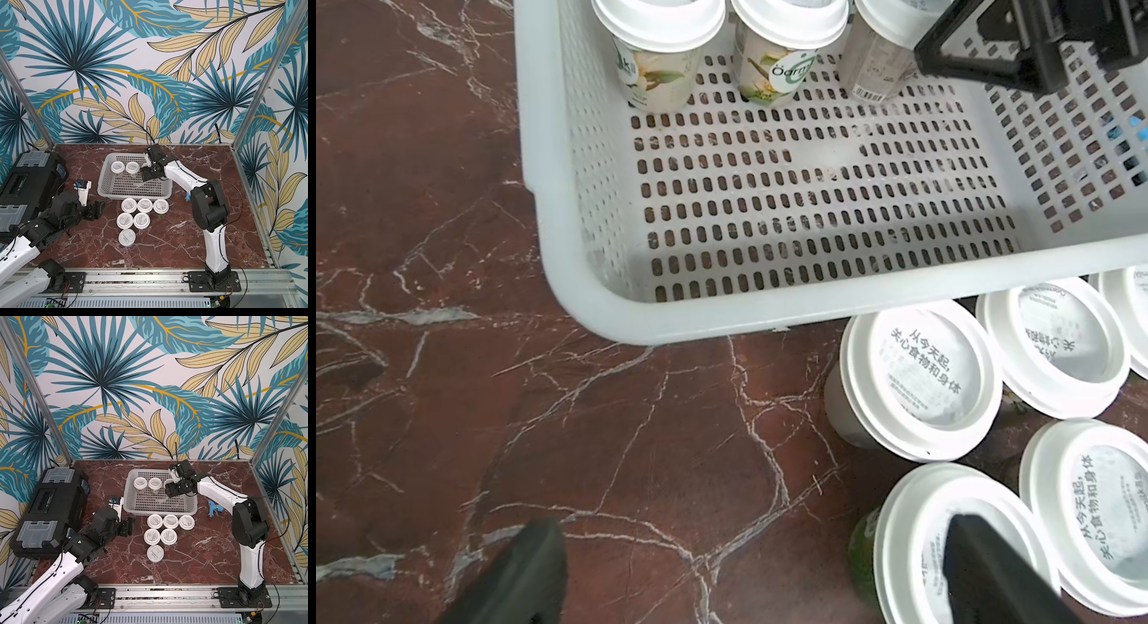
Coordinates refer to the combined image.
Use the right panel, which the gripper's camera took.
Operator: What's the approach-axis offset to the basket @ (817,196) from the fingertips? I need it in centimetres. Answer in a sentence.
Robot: The approach-axis offset between the TCP and the basket @ (817,196) is 25.5 centimetres.
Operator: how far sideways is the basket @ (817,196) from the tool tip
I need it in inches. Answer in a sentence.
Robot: To be in line with the basket @ (817,196), the fingertips should slide 1.6 inches right.
